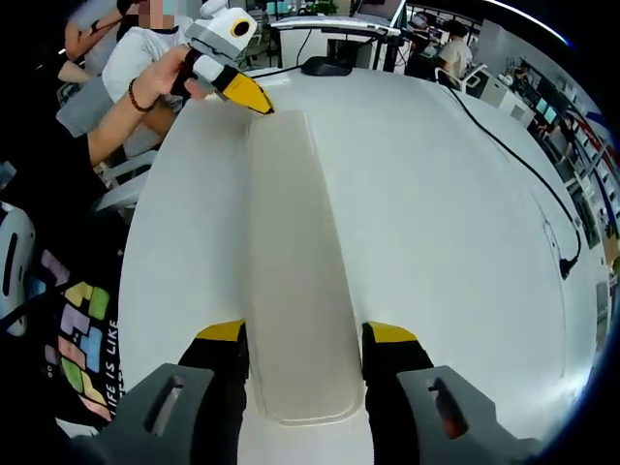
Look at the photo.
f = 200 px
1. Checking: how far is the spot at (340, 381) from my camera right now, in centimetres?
7.6
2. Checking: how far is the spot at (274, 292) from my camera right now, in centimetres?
9.7
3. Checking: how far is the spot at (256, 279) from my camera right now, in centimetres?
10.0
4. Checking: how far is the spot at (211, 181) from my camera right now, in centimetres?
17.7
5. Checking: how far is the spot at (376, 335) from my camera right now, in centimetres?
8.8
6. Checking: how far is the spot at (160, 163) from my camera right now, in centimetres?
19.6
